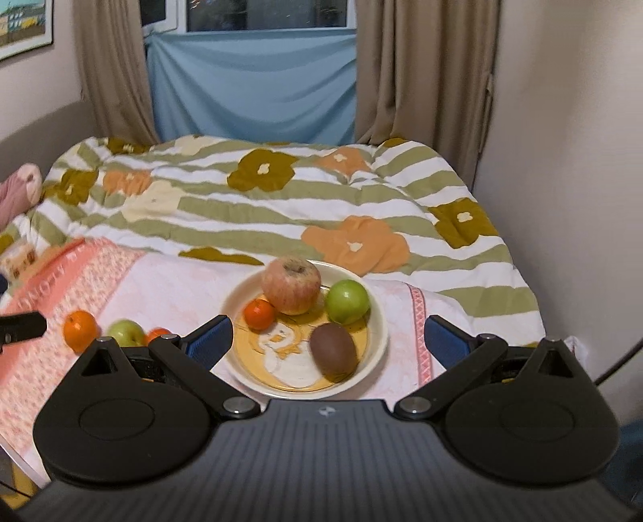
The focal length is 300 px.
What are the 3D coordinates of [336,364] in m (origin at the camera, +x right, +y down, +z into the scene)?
(0.011, 0.118, 0.287)

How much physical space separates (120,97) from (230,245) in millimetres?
1257

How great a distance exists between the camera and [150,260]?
443 millimetres

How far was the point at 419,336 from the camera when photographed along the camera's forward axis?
13.83 inches

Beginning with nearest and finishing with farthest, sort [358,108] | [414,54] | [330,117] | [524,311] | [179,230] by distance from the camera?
[524,311]
[179,230]
[414,54]
[358,108]
[330,117]

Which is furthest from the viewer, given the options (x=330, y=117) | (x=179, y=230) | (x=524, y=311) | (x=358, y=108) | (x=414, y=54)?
(x=330, y=117)

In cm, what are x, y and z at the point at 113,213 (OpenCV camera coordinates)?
(-75.4, -12.6, 86.9)

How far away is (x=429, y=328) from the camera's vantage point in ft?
0.418

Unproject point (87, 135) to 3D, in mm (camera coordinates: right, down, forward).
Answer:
(-1339, -638, 1196)

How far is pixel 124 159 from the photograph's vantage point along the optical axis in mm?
1129

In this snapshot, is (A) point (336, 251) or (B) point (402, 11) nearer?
(A) point (336, 251)

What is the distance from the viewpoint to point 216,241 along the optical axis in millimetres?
777

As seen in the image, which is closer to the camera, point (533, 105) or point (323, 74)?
point (533, 105)

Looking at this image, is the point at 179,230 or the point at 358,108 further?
the point at 358,108

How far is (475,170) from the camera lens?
1320mm

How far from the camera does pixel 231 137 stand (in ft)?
4.930

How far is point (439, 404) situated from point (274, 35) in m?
1.582

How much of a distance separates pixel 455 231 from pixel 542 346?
82.6 cm

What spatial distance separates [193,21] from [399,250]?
153.9 centimetres

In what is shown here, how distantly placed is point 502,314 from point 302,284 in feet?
1.578

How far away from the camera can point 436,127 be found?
125.1 centimetres

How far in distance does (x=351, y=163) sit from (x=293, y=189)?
1.116ft

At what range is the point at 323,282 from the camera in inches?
15.87
